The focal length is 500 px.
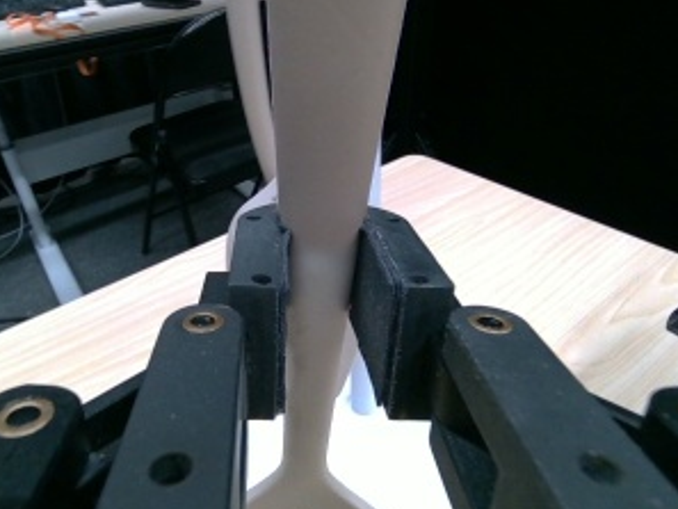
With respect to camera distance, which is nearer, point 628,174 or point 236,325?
point 236,325

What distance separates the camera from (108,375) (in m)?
0.39

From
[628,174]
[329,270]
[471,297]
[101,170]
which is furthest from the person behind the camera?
[101,170]

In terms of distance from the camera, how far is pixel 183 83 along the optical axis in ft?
3.41

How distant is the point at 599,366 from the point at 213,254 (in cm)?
37.1

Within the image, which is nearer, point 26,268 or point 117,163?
point 26,268

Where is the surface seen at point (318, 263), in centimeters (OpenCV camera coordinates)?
(-0.4, 0.2, 10.0)

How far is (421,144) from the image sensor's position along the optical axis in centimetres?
160.3

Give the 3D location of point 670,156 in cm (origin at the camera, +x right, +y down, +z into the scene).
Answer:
(73.7, -22.1, 118.9)

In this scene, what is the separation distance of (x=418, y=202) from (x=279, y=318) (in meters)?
0.56

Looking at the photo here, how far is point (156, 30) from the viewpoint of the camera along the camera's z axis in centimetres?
99.7

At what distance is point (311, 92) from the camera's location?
7.8 cm

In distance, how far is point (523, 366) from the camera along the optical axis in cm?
6.9

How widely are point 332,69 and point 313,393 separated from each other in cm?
8.1

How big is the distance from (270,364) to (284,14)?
0.178 feet

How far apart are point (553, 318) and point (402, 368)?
0.41m

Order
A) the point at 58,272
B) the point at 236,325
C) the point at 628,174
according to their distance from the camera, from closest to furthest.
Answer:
1. the point at 236,325
2. the point at 628,174
3. the point at 58,272

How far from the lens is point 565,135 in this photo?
1.35m

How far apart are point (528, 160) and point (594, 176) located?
18.7 centimetres

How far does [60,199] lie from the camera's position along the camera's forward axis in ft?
6.22

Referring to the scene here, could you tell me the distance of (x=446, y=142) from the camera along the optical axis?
1.68 meters

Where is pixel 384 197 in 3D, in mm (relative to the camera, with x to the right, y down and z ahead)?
(55, -71, 628)

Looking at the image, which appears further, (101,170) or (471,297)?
(101,170)
